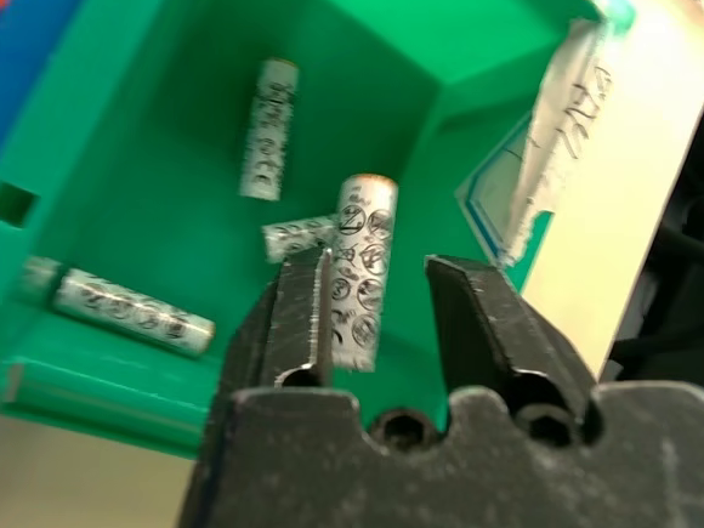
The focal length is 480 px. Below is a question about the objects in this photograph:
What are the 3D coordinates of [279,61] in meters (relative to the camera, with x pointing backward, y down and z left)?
(-0.182, -0.078, 0.028)

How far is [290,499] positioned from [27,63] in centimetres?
9.7

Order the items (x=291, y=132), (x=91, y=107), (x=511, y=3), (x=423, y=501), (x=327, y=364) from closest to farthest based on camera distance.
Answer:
(x=423, y=501)
(x=327, y=364)
(x=91, y=107)
(x=511, y=3)
(x=291, y=132)

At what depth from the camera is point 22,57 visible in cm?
9.1

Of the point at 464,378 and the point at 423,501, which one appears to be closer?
the point at 423,501

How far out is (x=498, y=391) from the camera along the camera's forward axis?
0.214 ft

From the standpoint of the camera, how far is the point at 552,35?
15.4 centimetres

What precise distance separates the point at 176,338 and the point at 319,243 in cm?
6.2

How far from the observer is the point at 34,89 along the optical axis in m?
0.09

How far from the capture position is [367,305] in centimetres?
13.3

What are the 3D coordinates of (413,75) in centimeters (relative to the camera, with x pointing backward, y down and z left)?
(-21.0, -8.3, -2.7)

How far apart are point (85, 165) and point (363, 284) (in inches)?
2.92

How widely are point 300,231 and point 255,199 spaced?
0.073 feet

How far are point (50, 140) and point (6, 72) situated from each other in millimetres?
20

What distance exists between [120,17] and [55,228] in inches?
1.76

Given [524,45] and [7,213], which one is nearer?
[7,213]

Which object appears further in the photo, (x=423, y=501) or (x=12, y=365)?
(x=12, y=365)

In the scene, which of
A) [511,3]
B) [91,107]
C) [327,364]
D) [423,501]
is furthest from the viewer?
[511,3]

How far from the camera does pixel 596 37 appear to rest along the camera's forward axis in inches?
5.48

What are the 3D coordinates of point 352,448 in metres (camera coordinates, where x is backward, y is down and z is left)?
(-0.049, 0.019, 0.000)

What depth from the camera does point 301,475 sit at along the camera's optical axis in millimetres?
46

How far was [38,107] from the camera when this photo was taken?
84 millimetres

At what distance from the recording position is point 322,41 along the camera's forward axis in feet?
0.63
